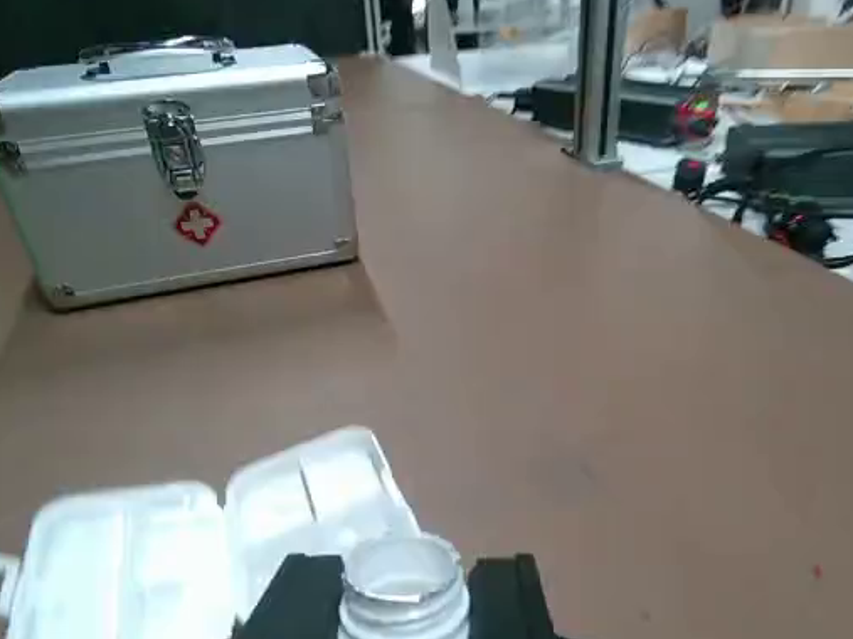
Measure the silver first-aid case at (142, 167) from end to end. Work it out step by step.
Real size ≈ 24.1 cm
Opposite edges: (4, 191), (344, 133)
Size in the image = √((344 - 4)² + (191 - 133)²) = 345 px
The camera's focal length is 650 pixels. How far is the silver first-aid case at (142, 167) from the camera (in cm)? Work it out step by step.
Distance from the camera = focal length · real size / size in the image = 650 · 24.1 / 345 = 45.4 cm
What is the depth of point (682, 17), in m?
1.537
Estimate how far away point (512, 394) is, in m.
0.388
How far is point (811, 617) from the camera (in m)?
0.251
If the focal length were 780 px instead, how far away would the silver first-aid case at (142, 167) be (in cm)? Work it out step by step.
Distance from the camera = focal length · real size / size in the image = 780 · 24.1 / 345 = 54.5 cm
